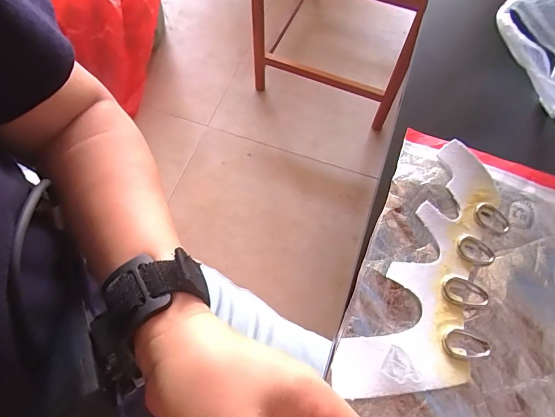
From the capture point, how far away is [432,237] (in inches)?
11.86

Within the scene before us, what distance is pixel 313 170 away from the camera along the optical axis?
1152mm

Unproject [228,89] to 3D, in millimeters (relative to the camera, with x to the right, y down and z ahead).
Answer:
(-164, -400, 1297)

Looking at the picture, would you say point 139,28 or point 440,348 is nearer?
point 440,348

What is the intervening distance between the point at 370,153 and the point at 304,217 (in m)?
0.306

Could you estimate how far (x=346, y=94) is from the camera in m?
1.147

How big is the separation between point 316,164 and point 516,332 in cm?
91.0

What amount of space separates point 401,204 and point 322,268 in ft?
2.388

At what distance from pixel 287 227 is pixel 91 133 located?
0.848 m

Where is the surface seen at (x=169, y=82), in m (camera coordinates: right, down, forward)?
(-0.372, -0.434, 1.332)

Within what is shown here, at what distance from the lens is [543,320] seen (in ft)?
0.912

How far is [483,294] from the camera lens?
28.4cm

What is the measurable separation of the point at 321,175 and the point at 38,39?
974mm

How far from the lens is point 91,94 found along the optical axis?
0.870 ft

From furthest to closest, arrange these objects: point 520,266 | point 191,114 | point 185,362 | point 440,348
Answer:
point 191,114 > point 520,266 > point 440,348 > point 185,362

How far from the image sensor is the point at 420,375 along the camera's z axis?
0.833 ft

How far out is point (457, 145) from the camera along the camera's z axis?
12.84 inches

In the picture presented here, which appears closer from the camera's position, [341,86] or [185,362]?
[185,362]

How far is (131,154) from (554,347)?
0.321m

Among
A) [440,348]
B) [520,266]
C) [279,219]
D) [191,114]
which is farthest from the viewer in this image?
[191,114]

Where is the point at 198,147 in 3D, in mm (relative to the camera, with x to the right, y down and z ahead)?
(-242, -188, 1187)

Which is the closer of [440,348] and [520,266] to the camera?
[440,348]

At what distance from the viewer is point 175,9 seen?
4.531 ft
